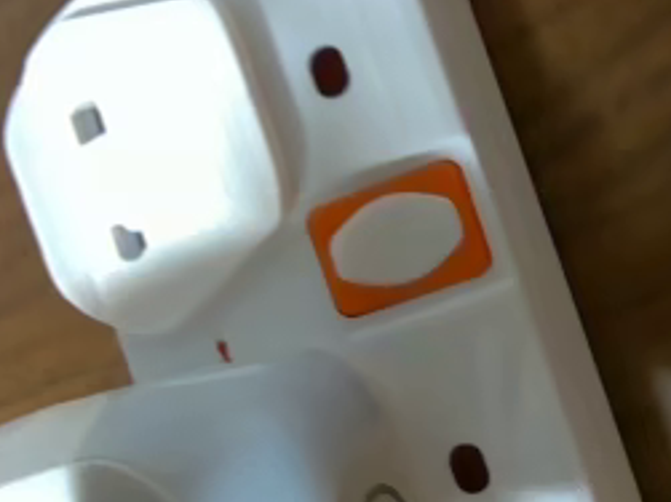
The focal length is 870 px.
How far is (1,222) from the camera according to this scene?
194 millimetres

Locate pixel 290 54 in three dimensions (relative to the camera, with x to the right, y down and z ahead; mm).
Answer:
(-5, -25, 117)

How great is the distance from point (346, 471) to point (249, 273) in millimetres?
39

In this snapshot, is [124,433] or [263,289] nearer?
[124,433]

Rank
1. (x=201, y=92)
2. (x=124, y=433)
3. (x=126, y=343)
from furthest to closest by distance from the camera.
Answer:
(x=126, y=343) → (x=201, y=92) → (x=124, y=433)

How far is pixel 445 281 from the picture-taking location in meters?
0.11

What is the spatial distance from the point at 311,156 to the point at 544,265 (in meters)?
0.04

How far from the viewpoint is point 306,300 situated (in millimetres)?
120

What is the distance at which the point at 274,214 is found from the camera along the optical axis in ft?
0.38

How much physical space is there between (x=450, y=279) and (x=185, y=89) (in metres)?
0.04

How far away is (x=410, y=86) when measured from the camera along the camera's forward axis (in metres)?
0.11

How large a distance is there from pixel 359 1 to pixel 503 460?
0.06 metres

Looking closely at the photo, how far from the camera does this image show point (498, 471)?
110mm

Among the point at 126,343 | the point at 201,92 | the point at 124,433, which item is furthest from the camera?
the point at 126,343

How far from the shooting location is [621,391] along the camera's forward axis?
0.12 meters

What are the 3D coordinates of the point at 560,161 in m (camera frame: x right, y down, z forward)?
(0.033, -0.013, 0.124)

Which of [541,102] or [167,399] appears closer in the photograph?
[167,399]

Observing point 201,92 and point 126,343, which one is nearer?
point 201,92

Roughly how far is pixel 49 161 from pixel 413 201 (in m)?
0.06

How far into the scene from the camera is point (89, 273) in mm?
137

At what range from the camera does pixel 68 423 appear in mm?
107

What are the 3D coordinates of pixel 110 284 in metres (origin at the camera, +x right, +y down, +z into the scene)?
(-0.033, 0.005, 0.135)

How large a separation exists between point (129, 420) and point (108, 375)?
0.08 meters
